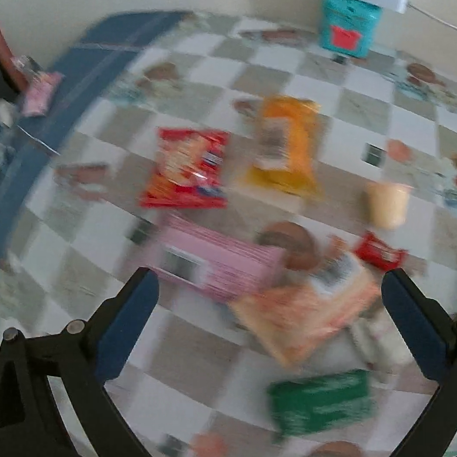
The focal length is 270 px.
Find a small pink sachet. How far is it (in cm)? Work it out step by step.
Position in the image: (222, 267)
Edge pixels: (198, 291), (217, 232)
Size in the image = √((217 − 198)² + (291 − 232)²) = 62 px
True size ≈ 4.5 cm
Depth = focal length × true size ÷ size in the image = 270 × 4.5 ÷ 62 = 19.6 cm
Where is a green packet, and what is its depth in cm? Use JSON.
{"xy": [316, 404], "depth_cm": 14.2}
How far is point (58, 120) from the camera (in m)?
0.299
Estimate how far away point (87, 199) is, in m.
0.241
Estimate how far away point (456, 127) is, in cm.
28.6
